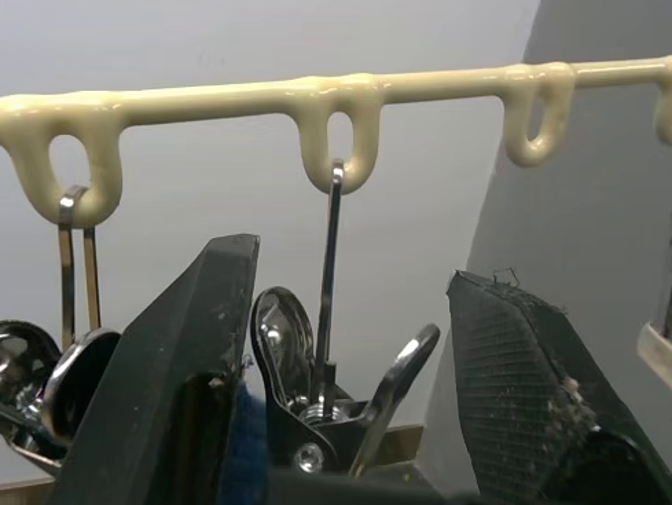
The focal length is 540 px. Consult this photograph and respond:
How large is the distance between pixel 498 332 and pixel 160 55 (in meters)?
0.606

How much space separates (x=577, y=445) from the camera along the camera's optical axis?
66 mm

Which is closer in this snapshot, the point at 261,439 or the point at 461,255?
the point at 261,439

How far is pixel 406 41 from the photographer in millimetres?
681

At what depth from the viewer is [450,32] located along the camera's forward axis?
0.691 metres

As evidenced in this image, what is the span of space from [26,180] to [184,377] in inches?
2.23

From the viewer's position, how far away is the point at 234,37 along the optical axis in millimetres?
616

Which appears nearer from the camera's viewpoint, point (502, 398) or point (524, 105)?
point (502, 398)

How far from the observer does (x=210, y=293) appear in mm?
79

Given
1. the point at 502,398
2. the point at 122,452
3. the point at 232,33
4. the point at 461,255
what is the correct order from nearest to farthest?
the point at 122,452
the point at 502,398
the point at 232,33
the point at 461,255

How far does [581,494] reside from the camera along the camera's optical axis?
0.067 metres

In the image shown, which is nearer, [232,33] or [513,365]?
[513,365]

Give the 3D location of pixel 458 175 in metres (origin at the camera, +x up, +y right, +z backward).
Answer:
(0.110, 0.176, -0.778)

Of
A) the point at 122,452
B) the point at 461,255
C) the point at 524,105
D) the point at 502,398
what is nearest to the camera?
the point at 122,452

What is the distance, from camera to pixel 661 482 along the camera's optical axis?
64mm

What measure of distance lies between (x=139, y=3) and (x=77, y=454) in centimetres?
61.3

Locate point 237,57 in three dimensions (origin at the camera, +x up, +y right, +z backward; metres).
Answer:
(0.230, -0.116, -0.627)

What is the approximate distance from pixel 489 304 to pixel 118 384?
0.202ft

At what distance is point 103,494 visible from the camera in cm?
5.7

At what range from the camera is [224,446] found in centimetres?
6.6

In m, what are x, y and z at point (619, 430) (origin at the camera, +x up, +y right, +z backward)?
(-0.021, 0.034, -0.065)

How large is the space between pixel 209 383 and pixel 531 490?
44 mm

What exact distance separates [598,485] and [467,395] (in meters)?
0.029
